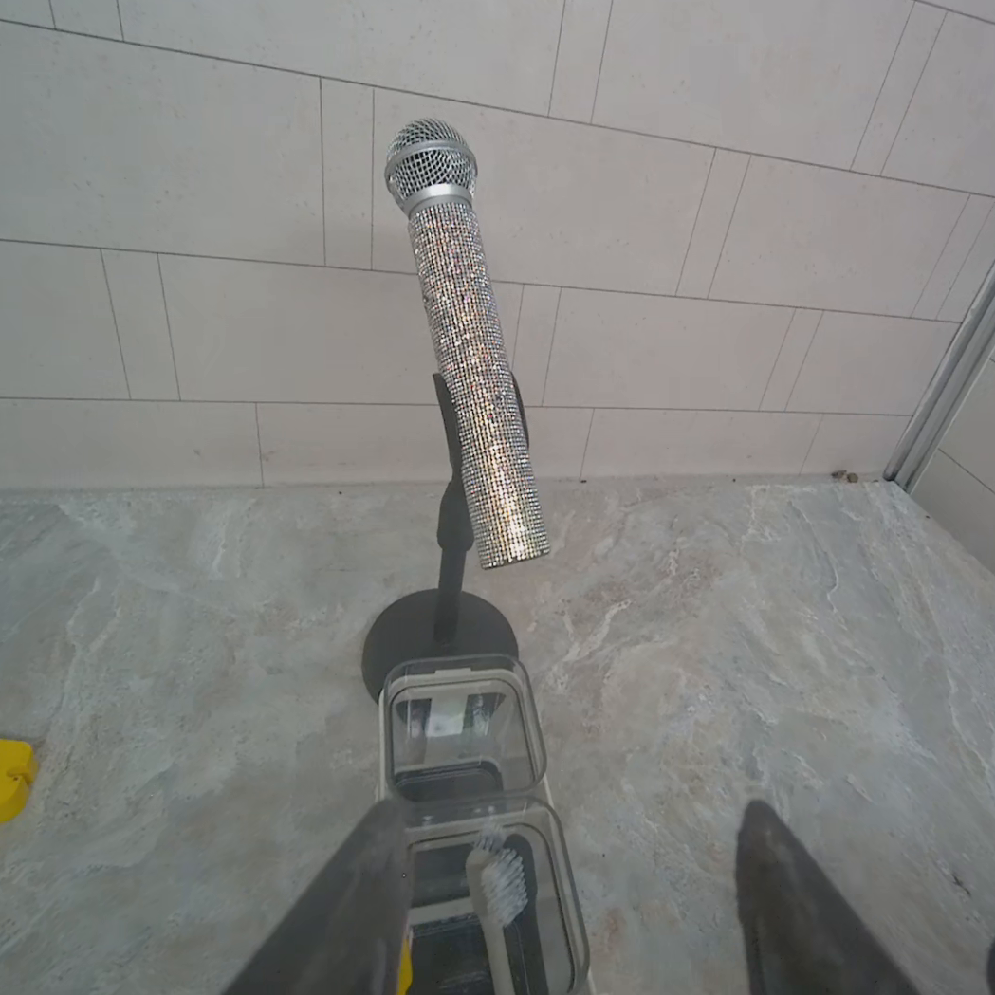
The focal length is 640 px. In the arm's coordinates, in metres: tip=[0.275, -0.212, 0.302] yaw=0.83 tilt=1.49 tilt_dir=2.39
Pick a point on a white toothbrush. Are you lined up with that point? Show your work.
White toothbrush: at (502, 885)
Going straight down, the gripper lands: below the image
Error right in the image ≈ 0.001 m
Error up in the image ≈ 0.045 m
Image right, in the arm's axes = (cos(yaw), sin(yaw)) = (cos(0.83), sin(0.83)) = (0.675, 0.738)
Image up, in the arm's axes = (-sin(yaw), cos(yaw)) = (-0.738, 0.675)
Move = error right · image right + error up · image up = 0.001 · (0.675, 0.738) + 0.045 · (-0.738, 0.675) = (-0.033, 0.031) m
Goal = tip + move = (0.275, -0.212) + (-0.033, 0.031) = (0.242, -0.181) m
Distance to move = √((-0.033)² + 0.031²) = 0.045 m
Lined up (within 0.02 m)? 0.045 ≥ 0.02, so no
